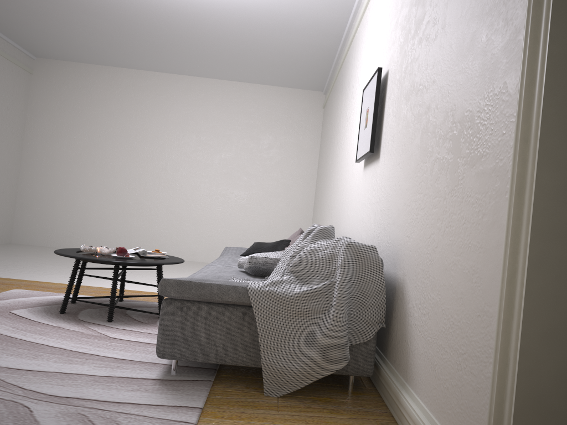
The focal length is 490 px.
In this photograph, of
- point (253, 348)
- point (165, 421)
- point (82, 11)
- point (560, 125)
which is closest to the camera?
point (560, 125)

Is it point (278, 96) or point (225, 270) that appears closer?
point (225, 270)

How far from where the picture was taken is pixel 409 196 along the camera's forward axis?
94.8 inches

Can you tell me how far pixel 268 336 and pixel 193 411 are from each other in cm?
48

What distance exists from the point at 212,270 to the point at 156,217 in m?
5.57

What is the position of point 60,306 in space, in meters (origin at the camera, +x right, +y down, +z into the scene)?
(-1.83, 0.71, 3.70)

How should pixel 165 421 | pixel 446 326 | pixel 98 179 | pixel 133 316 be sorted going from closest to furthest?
1. pixel 446 326
2. pixel 165 421
3. pixel 133 316
4. pixel 98 179

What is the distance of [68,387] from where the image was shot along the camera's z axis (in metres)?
2.12

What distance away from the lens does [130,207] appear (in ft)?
27.8

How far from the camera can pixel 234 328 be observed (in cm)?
239

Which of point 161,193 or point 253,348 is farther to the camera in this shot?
point 161,193

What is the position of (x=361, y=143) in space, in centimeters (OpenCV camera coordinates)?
(43, -52, 366)

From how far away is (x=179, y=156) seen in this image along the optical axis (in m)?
8.55

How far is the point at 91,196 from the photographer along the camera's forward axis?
8443mm

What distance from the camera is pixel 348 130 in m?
5.04

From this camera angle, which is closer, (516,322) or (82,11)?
(516,322)

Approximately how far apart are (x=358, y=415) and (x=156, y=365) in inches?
42.4

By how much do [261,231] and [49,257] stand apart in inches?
131

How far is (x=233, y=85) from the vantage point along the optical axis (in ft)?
28.3

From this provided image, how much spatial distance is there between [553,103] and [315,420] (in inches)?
60.6

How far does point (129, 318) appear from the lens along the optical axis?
11.7 ft

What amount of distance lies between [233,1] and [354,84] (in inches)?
68.5

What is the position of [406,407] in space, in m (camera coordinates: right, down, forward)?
(0.42, 0.78, 1.98)
